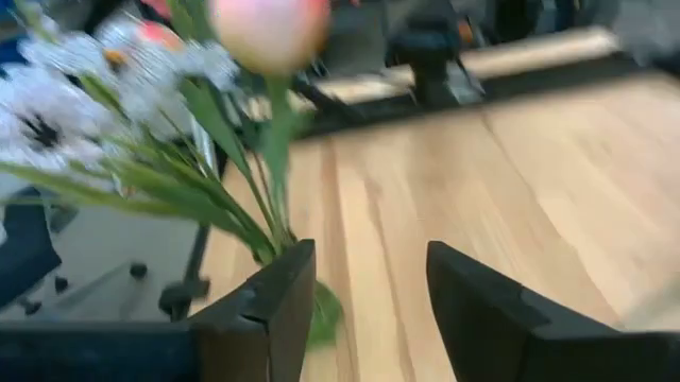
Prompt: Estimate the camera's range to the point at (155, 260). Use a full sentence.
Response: The camera is separated from the point at (155, 260) by 45.4 cm.

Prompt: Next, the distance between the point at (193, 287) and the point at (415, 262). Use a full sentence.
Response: Measured in 3D, the distance from the point at (193, 287) to the point at (415, 262) is 25.7 cm.

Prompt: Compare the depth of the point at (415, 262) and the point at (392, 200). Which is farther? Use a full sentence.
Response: Comparing the point at (392, 200) and the point at (415, 262), the more distant object is the point at (392, 200).

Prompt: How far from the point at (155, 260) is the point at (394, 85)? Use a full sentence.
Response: The distance separating the point at (394, 85) and the point at (155, 260) is roughly 48.7 cm.

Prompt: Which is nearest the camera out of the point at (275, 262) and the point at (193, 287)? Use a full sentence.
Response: In the comparison between the point at (275, 262) and the point at (193, 287), the closer to the camera is the point at (275, 262).

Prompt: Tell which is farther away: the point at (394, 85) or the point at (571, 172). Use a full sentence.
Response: Depth comparison of the point at (394, 85) and the point at (571, 172): the farther is the point at (394, 85).

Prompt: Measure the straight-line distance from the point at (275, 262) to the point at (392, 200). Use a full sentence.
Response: The vector from the point at (275, 262) to the point at (392, 200) has a length of 37.9 cm.

